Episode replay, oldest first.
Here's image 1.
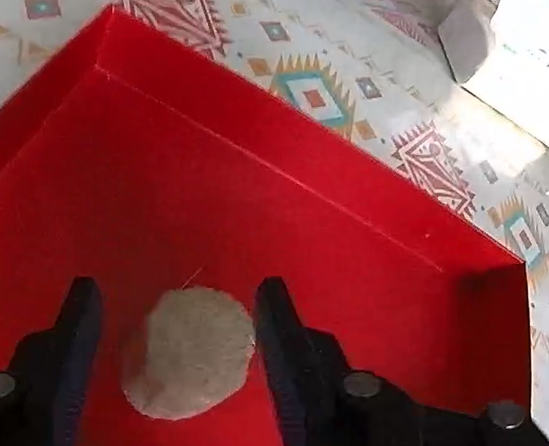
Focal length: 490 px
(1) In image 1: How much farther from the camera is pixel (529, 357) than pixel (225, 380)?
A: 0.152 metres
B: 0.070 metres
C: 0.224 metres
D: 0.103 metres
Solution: B
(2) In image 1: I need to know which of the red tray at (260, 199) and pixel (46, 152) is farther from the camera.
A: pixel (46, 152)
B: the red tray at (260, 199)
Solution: B
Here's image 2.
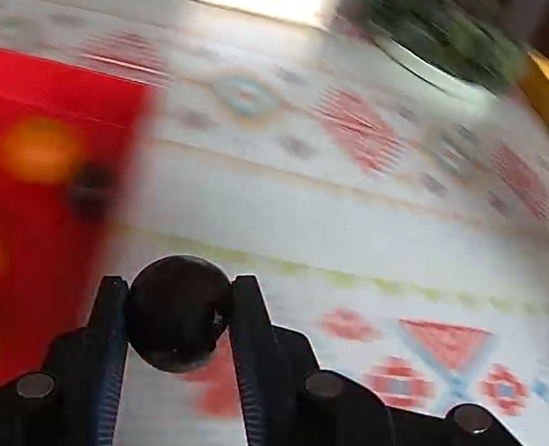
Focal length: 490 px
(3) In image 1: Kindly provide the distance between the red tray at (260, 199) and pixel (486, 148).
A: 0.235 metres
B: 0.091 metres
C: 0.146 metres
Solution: A
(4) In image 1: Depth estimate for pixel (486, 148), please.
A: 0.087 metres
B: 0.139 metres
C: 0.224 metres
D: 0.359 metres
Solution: D
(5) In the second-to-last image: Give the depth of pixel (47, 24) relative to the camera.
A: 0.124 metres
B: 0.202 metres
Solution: B
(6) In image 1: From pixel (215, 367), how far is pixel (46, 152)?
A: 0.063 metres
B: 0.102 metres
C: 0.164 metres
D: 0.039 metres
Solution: B
